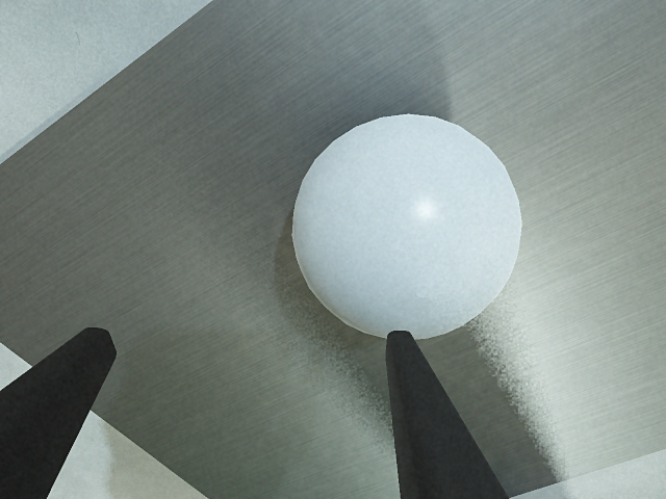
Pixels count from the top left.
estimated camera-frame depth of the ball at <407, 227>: 9.1 centimetres.
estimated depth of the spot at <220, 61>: 13.2 centimetres.
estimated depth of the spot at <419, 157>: 9.5 centimetres.
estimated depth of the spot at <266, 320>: 18.4 centimetres.
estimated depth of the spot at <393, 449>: 23.0 centimetres.
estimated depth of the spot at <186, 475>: 24.1 centimetres.
